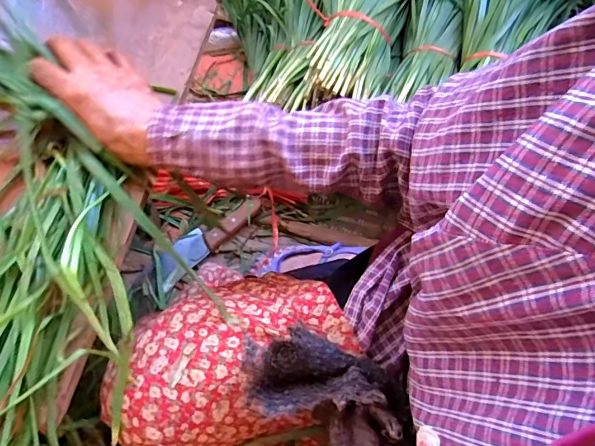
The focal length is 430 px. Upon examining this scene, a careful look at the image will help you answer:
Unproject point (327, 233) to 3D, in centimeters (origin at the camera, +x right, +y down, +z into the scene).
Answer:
(5.8, 1.9, 79.1)

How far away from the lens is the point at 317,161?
1.191 ft

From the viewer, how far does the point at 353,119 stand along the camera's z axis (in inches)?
13.70

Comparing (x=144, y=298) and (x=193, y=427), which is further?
(x=144, y=298)

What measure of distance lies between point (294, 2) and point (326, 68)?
252 millimetres

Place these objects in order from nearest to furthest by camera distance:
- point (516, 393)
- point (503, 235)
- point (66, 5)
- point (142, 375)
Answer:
point (503, 235) → point (516, 393) → point (142, 375) → point (66, 5)

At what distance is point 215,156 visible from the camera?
0.361 metres

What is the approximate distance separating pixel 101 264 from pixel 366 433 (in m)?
0.244

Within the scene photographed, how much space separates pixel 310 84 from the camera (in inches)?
23.14

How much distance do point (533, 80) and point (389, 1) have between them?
1.644ft

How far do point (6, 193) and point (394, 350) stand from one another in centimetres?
36.1

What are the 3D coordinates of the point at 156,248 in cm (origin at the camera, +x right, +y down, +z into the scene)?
(-23.9, 4.3, 74.9)

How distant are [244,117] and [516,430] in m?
0.290

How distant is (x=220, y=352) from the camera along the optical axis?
0.365 m

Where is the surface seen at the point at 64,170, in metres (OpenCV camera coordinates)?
(-0.192, -0.043, 0.370)

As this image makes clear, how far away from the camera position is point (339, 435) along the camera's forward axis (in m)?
0.325

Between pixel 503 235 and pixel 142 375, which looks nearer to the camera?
pixel 503 235

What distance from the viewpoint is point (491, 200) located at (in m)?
0.179

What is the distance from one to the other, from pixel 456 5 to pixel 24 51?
1.906 feet

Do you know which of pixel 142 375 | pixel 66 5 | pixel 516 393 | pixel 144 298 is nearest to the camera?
pixel 516 393

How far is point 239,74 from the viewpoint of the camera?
0.909 meters

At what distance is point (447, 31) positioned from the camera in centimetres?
63.4

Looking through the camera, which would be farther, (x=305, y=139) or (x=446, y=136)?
(x=305, y=139)
